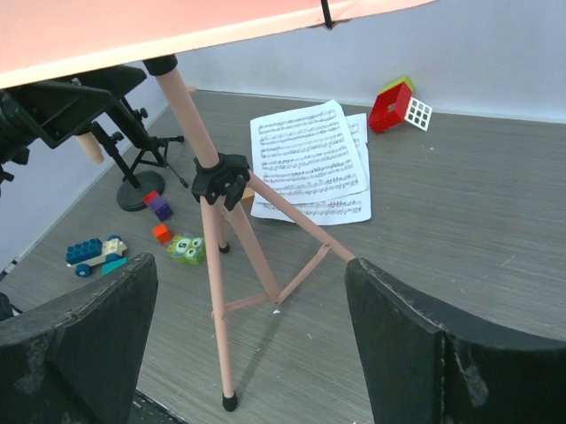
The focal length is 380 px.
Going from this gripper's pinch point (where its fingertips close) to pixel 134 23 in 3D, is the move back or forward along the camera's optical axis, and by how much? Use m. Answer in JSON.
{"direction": "forward", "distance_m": 0.064}

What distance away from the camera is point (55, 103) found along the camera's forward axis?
0.373 m

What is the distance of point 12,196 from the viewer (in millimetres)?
820

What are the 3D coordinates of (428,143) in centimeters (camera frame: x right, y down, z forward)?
(27.1, -12.8, 73.7)

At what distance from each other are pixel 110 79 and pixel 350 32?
521mm

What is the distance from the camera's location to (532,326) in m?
0.492

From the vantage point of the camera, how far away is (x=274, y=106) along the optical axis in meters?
0.937

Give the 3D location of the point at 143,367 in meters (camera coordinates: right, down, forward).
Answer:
(-0.213, 0.238, 0.567)

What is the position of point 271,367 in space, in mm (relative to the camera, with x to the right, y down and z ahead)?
(-16, 217, 527)

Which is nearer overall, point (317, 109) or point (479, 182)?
point (479, 182)

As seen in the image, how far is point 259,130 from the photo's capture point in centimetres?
87.6

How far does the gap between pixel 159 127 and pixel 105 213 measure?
29.8cm

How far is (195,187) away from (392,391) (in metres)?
0.291

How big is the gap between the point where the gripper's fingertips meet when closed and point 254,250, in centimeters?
31.6

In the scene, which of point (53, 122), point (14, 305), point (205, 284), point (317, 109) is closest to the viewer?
point (53, 122)

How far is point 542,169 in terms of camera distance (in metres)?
0.643

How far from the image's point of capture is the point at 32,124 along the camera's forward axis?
0.368 meters

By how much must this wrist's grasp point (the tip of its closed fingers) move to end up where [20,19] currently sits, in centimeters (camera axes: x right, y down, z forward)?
(-14.4, -13.5, 7.0)

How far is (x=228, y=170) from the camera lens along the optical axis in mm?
364

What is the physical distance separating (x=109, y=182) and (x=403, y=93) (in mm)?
686

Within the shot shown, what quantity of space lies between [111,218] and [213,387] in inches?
17.92

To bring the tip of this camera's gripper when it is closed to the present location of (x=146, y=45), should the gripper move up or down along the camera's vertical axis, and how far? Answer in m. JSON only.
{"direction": "up", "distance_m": 0.116}

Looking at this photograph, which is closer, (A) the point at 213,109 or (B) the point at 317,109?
(B) the point at 317,109

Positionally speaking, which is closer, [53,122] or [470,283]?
[53,122]

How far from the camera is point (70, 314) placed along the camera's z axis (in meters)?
0.082

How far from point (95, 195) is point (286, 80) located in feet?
1.749

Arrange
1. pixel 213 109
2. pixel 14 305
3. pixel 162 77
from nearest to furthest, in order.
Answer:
pixel 162 77
pixel 14 305
pixel 213 109
